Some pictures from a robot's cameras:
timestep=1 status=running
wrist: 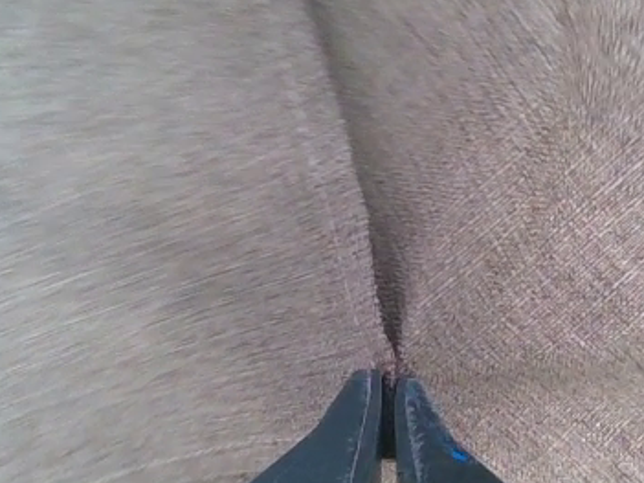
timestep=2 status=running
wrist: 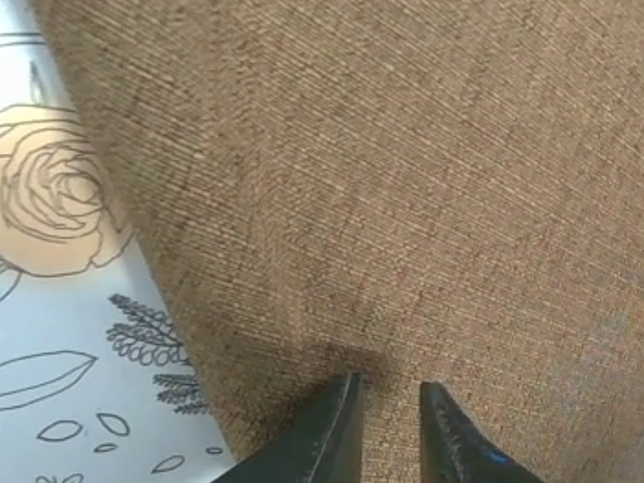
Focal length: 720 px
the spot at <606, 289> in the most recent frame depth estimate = 185 millimeters
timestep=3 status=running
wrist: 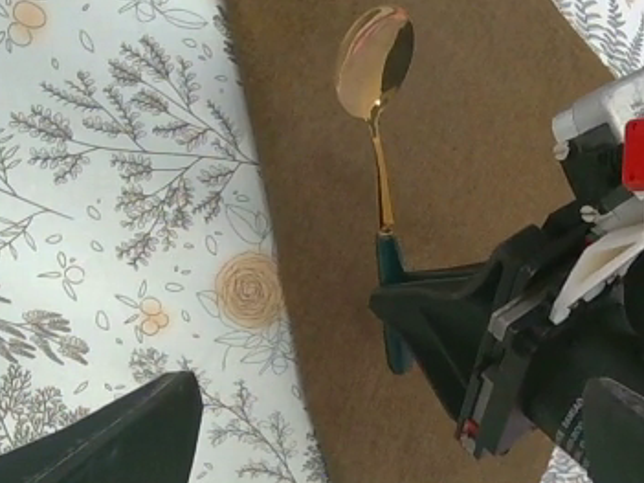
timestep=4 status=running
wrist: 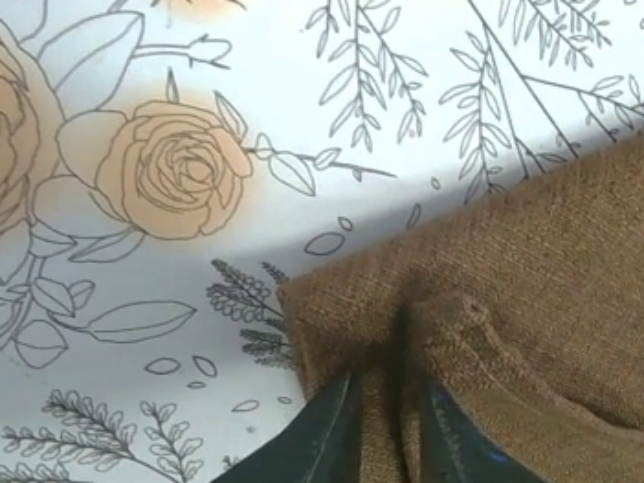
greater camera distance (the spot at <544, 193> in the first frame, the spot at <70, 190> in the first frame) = the spot at <70, 190> in the first frame
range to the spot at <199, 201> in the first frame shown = 165 millimeters
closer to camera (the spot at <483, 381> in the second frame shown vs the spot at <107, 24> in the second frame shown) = the spot at <107, 24> in the second frame shown
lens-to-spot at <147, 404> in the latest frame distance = 152 millimeters
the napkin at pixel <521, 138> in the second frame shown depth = 157 millimeters
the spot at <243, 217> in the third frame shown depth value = 373 millimeters
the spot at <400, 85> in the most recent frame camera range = 151 millimeters
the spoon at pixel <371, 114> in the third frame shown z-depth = 300 millimeters
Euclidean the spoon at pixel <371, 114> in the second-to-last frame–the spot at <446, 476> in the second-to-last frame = 234 millimeters
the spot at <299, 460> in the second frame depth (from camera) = 96 millimeters
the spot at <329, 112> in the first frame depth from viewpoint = 155 millimeters
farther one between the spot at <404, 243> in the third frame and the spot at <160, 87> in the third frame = the spot at <404, 243> in the third frame
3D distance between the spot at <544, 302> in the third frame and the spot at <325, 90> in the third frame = 201 millimeters
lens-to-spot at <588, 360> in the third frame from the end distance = 188 millimeters
